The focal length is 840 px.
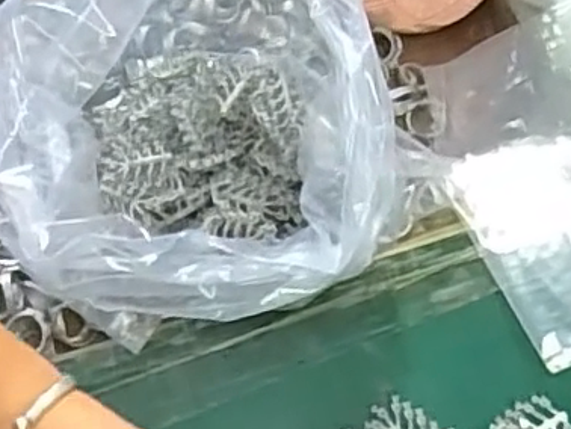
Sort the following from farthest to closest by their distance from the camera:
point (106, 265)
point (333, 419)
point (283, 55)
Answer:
point (283, 55), point (333, 419), point (106, 265)

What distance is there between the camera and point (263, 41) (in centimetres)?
50.4

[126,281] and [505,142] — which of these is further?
[505,142]

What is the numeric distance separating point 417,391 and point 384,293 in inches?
2.14

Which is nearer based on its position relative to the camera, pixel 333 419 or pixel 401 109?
pixel 333 419

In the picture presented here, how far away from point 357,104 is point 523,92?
0.672 ft

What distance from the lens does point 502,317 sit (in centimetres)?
46.7

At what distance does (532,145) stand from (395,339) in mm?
144

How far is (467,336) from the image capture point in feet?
1.516

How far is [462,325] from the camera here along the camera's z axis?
0.465 meters

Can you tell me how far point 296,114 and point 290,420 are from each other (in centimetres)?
15.3

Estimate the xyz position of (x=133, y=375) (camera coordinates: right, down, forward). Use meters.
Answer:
(-0.079, 0.083, 0.442)

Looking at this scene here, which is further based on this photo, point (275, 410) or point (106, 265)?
point (275, 410)

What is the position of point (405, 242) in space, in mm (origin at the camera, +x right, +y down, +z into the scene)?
(67, 15, 491)

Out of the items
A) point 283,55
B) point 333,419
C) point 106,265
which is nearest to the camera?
point 106,265

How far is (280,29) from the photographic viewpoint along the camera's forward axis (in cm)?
52.6

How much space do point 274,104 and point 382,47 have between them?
0.498 ft

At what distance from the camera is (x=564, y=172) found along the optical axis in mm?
498

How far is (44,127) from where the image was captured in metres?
0.388

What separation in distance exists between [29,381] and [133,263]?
87 mm

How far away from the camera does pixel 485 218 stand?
0.491 metres

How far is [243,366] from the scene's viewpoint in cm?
44.8

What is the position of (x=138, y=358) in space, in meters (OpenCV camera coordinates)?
(-0.077, 0.075, 0.444)
